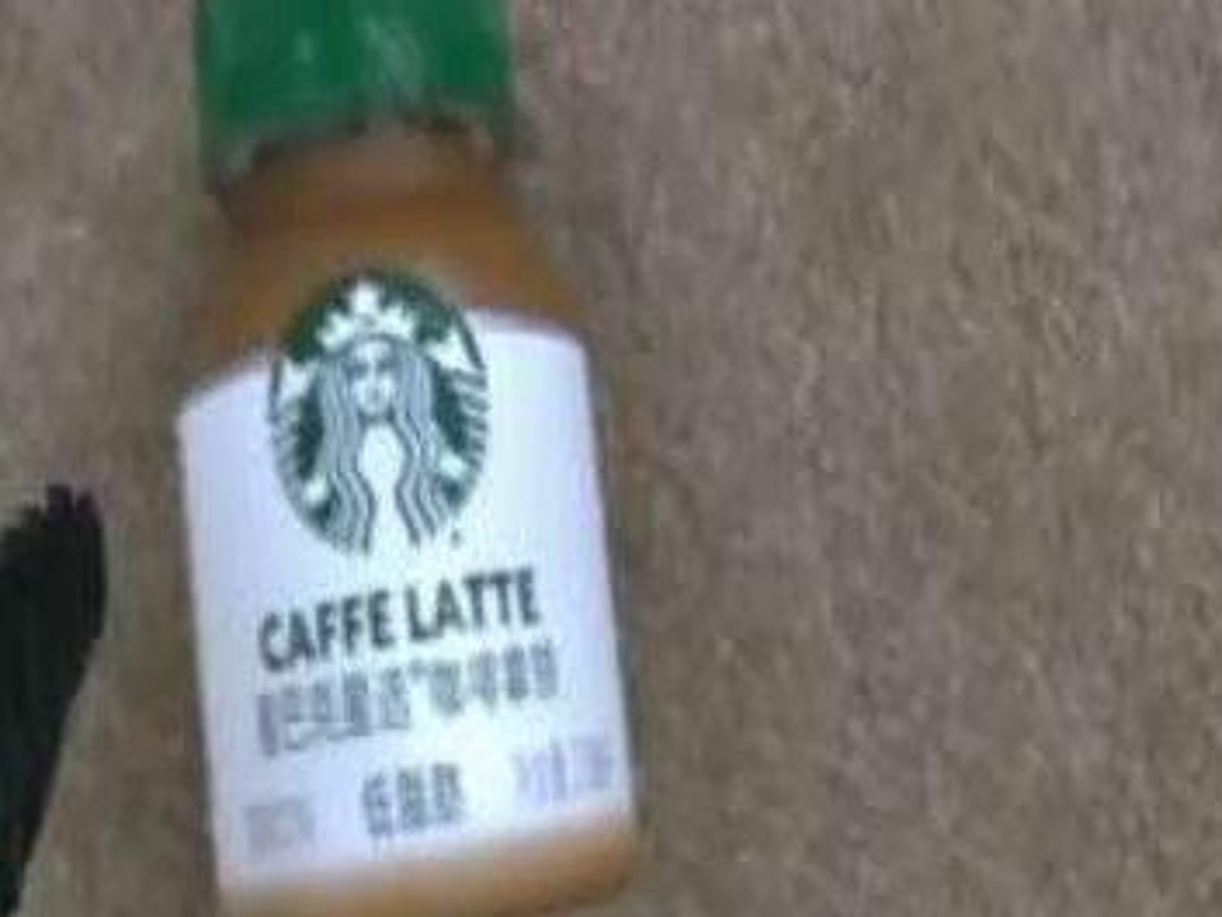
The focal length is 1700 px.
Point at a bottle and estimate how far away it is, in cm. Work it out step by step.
Location: (411, 672)
Endpoints: (215, 809), (629, 767)
Size in the image = sqrt((629 - 215)**2 + (809 - 767)**2) = 416 px
Real size ~ 4.9 cm
Depth = focal length * real size / size in the image = 1700 * 4.9 / 416 = 20.0 cm
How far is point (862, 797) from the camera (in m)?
0.240
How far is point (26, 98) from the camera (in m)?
0.245
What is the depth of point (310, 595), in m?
0.191
